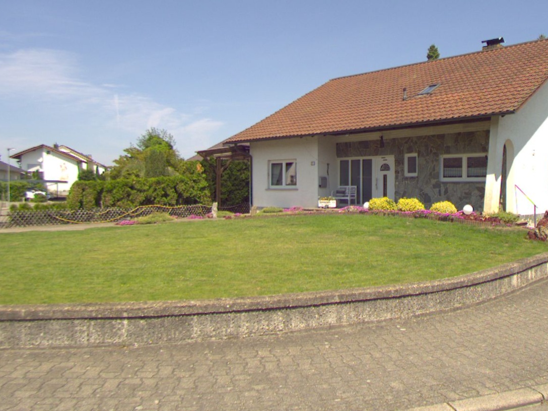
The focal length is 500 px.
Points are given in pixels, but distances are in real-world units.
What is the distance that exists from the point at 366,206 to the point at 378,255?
828 cm

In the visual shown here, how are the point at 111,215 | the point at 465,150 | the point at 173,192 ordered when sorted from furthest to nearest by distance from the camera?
the point at 173,192 → the point at 111,215 → the point at 465,150

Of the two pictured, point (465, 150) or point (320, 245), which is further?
point (465, 150)

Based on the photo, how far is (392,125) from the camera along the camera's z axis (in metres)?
17.3

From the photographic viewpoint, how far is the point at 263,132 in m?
23.3

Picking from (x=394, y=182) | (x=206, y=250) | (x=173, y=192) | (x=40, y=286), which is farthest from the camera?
(x=173, y=192)

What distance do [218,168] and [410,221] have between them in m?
15.3

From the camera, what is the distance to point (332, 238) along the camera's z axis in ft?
41.0

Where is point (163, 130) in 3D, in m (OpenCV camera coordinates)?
(-11.28, -7.59, 53.60)

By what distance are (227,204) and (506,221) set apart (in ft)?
57.1

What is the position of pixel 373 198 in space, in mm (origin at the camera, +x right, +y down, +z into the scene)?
(3599, -245, 17721)

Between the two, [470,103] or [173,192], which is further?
[173,192]

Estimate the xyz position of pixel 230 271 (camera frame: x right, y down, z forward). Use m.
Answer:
(-0.71, 1.08, 8.74)

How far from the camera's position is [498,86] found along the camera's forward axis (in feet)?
54.2

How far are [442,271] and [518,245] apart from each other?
13.4ft

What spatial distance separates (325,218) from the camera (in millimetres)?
16113

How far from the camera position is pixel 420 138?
18929 mm

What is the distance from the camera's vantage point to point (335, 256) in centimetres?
996

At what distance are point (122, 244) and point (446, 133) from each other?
1194 cm

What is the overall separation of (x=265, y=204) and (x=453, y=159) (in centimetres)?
906

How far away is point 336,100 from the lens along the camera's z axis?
2404 cm

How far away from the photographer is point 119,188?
80.8ft
